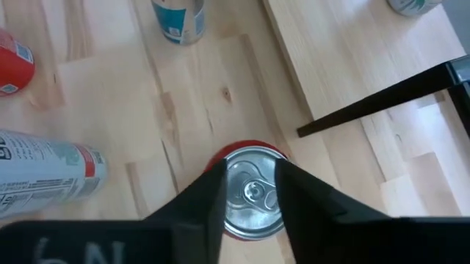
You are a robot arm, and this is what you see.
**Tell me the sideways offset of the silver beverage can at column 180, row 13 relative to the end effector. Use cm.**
Maybe 6.1 cm to the left.

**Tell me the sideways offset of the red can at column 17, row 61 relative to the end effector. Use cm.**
Maybe 22.1 cm to the left.

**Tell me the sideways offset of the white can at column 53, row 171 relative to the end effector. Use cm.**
Maybe 13.4 cm to the left.

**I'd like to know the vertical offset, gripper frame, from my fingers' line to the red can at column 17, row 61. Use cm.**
3.7 cm up in the tool frame.

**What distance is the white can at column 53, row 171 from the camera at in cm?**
The white can at column 53, row 171 sits about 16.1 cm away.

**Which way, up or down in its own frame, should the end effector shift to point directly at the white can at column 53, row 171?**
You'd move down.

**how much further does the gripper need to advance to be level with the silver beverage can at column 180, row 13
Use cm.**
15.1 cm from the fingertips.

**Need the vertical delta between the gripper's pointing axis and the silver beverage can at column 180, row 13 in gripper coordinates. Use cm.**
Just 8.0 cm up.

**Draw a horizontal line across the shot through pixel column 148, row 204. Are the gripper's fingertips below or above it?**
In the shot, the gripper's fingertips are above pixel column 148, row 204.

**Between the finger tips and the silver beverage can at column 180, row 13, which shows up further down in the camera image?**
The finger tips are further down in the camera image.

